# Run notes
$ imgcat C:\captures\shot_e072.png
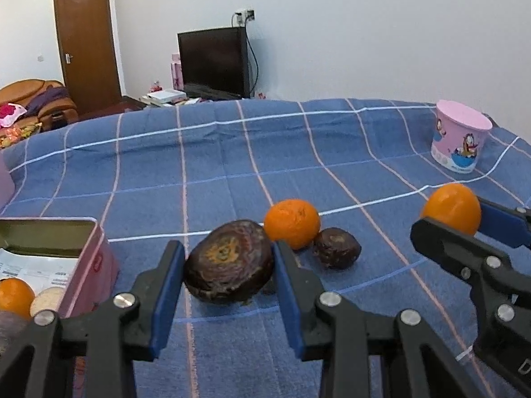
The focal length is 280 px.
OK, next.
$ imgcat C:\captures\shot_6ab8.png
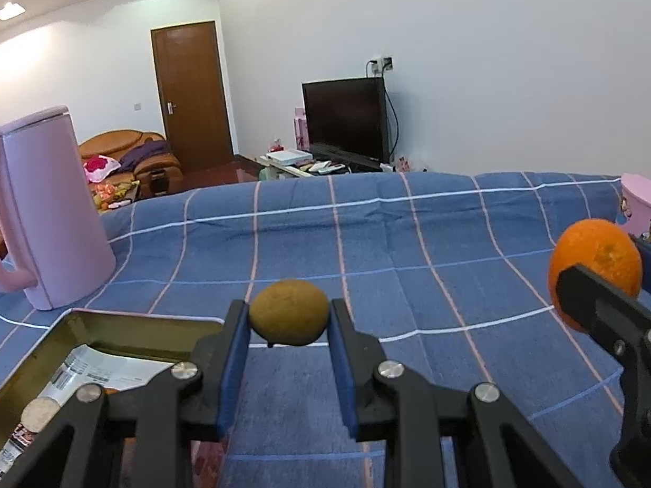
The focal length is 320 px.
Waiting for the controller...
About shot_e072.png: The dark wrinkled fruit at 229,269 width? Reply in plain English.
0.040 metres, roughly.
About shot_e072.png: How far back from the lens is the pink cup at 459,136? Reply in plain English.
0.284 metres, roughly.
